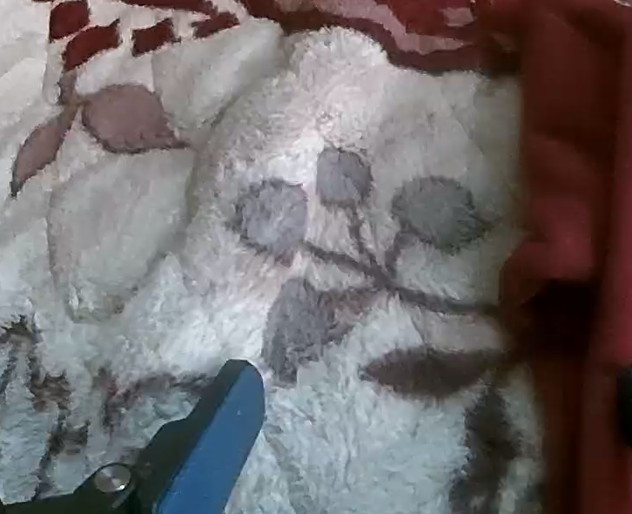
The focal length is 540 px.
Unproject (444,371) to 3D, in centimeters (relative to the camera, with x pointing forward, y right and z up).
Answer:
(12.9, 3.1, -2.9)

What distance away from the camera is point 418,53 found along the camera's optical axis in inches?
7.47

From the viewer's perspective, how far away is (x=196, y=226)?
0.480ft

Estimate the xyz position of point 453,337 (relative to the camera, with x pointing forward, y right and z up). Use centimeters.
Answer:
(13.4, 3.5, -2.1)

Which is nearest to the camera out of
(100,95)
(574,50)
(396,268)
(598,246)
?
(598,246)

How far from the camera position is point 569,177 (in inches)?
5.22

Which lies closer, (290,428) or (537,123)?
(290,428)

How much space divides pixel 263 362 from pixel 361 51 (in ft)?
0.36

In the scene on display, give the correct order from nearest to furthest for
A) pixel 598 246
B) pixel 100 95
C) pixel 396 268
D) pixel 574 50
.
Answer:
pixel 598 246 → pixel 396 268 → pixel 574 50 → pixel 100 95

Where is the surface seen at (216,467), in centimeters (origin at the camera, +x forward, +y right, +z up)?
(9.4, -2.0, -3.9)

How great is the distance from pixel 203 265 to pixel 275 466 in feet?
0.17

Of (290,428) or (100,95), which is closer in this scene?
(290,428)

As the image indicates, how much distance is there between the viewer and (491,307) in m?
0.14

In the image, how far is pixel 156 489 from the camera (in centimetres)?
7.9

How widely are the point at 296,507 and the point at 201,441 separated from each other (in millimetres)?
38

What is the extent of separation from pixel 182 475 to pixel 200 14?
201 millimetres

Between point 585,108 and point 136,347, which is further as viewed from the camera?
point 585,108

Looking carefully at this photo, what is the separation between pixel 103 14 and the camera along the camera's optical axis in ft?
0.75

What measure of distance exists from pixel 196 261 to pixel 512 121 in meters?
0.12

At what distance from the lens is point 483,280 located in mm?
141

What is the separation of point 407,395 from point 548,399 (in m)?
0.04

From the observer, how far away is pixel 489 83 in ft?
0.61

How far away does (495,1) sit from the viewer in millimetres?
220
